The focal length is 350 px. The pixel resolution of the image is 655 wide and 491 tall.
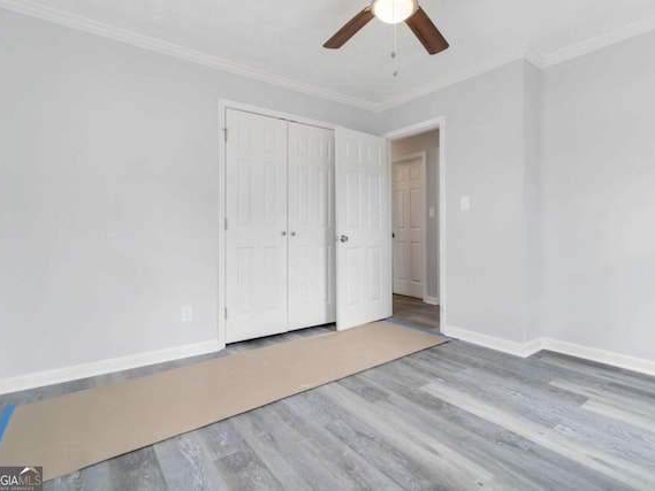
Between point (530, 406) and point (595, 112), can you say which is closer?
point (530, 406)

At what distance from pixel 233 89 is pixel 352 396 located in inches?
104

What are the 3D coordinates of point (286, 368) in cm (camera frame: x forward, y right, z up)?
(255, -30, -90)

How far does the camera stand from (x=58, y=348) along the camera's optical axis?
2354 millimetres

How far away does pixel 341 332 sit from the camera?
341cm

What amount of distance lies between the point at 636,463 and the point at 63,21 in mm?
3996

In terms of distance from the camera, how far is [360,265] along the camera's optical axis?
144 inches

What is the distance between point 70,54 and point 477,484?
11.0 ft

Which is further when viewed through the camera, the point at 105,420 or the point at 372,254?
the point at 372,254

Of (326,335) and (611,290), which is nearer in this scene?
(611,290)

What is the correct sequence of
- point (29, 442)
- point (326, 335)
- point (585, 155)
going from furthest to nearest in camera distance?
point (326, 335)
point (585, 155)
point (29, 442)

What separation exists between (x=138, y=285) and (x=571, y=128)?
354 cm

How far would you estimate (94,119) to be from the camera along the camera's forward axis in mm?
2452

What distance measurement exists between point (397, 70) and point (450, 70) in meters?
0.47

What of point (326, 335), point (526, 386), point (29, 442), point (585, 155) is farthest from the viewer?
point (326, 335)

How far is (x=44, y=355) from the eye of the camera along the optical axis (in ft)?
7.60

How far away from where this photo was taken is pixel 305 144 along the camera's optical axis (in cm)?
346

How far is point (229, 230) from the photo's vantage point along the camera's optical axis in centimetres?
303

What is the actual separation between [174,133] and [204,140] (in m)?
0.23

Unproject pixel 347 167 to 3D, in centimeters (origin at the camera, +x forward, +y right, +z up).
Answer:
(350, 20, 79)

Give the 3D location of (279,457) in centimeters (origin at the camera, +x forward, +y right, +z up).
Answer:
(156, -21, -95)

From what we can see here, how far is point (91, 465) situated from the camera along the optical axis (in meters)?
1.51

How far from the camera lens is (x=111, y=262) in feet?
8.24
